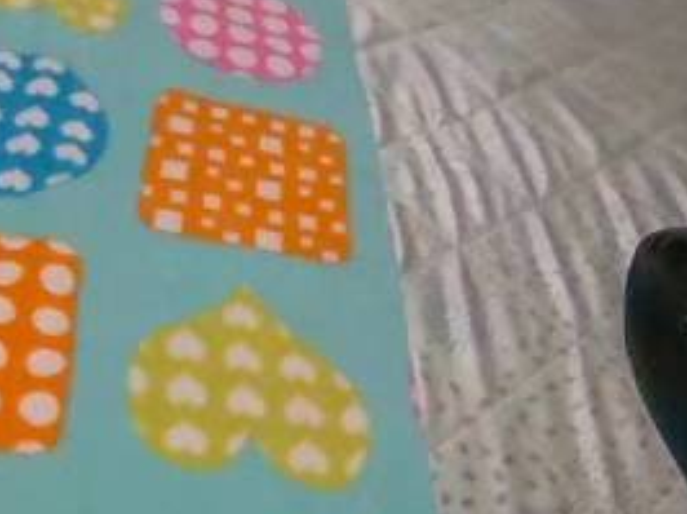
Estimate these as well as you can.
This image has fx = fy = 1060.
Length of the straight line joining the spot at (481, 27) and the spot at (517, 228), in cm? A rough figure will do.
roughly 27 centimetres

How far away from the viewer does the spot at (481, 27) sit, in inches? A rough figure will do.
roughly 37 inches

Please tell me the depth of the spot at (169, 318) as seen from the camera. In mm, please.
roughly 572 millimetres

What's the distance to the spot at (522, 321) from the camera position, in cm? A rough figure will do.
roughly 68 centimetres

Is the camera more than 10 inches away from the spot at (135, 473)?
yep

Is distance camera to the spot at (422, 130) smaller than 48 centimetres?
nope

